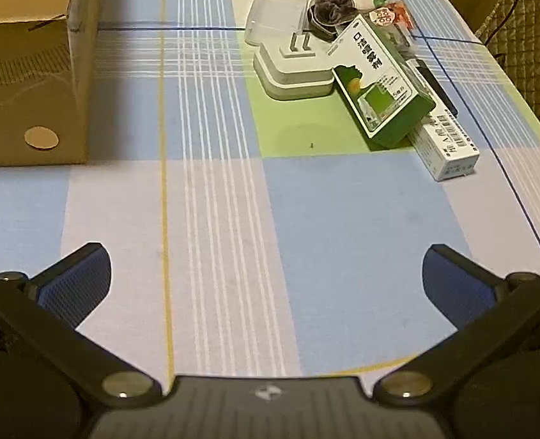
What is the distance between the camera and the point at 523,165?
412 millimetres

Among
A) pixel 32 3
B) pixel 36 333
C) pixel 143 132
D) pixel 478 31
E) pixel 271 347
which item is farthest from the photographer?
pixel 478 31

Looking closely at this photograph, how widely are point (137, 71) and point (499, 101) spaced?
1.240ft

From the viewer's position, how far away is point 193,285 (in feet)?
0.986

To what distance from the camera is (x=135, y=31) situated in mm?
437

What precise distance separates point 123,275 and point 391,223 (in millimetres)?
196

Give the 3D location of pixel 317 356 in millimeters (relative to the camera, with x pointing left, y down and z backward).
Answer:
(-29, 86, -287)

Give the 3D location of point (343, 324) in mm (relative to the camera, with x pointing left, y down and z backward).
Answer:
(-47, 69, -301)

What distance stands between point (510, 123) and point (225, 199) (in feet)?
1.024

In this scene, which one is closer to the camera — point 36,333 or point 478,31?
point 36,333

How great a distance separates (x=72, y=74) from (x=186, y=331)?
0.564 feet

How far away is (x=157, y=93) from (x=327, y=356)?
0.257 metres

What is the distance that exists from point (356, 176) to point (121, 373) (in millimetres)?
326

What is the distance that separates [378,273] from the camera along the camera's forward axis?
326mm

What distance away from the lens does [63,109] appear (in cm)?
28.5

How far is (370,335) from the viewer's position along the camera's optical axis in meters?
0.300

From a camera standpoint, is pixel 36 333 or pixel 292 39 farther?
pixel 292 39

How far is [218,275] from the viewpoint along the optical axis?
30.8cm

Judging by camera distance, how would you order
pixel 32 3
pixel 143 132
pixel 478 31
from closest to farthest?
pixel 143 132
pixel 32 3
pixel 478 31

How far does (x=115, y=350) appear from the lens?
0.268m

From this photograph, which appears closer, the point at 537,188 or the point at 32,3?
the point at 537,188

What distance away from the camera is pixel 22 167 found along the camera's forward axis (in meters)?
0.322

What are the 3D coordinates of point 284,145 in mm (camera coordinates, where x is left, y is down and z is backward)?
(-12, -60, -381)
